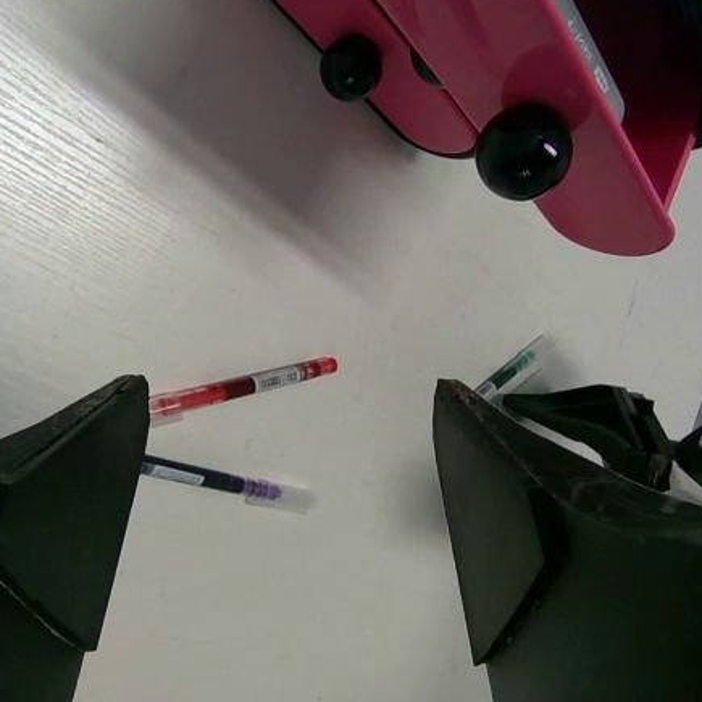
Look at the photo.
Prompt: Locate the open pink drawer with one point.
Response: (484, 25)

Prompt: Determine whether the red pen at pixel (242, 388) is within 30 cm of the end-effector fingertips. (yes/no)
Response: Yes.

